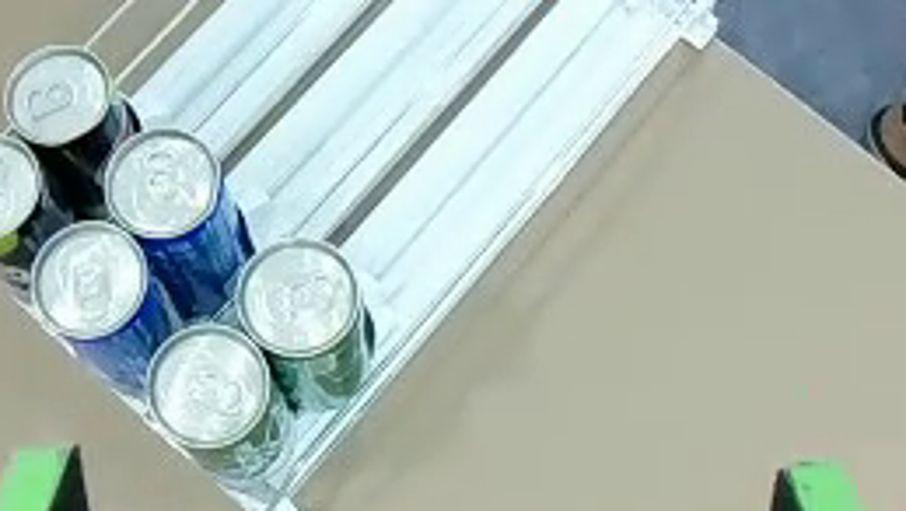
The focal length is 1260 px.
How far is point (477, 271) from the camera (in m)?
0.669
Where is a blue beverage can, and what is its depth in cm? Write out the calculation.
Location: (96, 295)
Endpoints: (71, 344), (146, 261)
Span in pixels = sqrt((146 - 71)**2 + (344 - 261)**2) = 112 px
True span ~ 4.8 cm
Distance = focal length * true span / span in pixels = 1260 * 4.8 / 112 = 54.0 cm
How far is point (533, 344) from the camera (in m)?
0.655
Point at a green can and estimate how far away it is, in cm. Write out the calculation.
Location: (306, 313)
Endpoints: (262, 353), (359, 291)
Span in pixels = sqrt((359 - 262)**2 + (353 - 291)**2) = 115 px
True span ~ 4.8 cm
Distance = focal length * true span / span in pixels = 1260 * 4.8 / 115 = 52.6 cm
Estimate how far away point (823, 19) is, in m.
1.727
